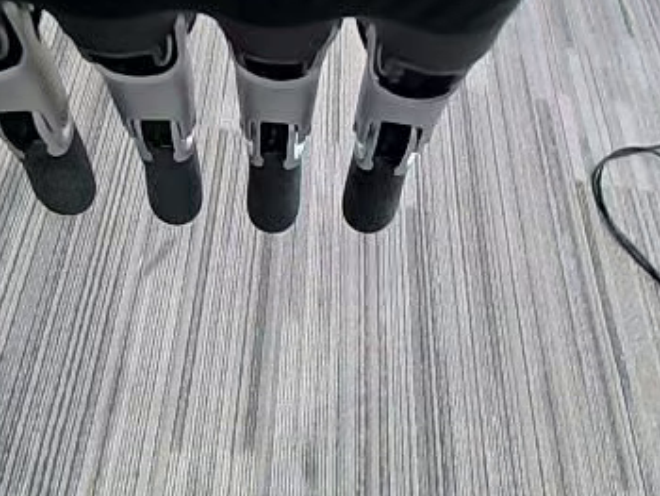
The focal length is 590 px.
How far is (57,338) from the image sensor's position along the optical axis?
0.571m

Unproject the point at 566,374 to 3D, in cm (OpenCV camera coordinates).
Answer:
(26.0, 13.8, 67.6)

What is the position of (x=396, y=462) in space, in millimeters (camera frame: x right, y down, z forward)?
(65, 211, 603)

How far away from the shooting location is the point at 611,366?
2.273ft

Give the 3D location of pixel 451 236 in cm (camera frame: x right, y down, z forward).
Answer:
(14.9, -1.4, 73.5)

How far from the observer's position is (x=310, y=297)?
2.125ft

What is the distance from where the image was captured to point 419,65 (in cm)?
8.2

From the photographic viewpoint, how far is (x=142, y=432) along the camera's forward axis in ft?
1.844

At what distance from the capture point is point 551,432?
25.44 inches

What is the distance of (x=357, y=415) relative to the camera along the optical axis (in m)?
0.609

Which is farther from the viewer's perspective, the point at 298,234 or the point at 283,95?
the point at 298,234

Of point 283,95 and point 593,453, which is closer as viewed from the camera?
point 283,95

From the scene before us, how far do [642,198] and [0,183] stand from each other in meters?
0.797

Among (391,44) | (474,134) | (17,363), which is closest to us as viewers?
(391,44)

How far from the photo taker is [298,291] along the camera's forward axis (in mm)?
647

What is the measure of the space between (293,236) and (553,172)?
1.243 feet

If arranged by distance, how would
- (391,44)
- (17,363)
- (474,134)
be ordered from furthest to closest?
(474,134), (17,363), (391,44)

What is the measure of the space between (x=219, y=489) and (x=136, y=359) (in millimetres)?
144

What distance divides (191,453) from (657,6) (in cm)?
101.7

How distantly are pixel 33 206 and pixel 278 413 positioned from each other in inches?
13.30

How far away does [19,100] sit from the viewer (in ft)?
0.348

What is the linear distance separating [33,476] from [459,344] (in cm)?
43.5

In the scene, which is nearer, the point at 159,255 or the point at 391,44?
the point at 391,44
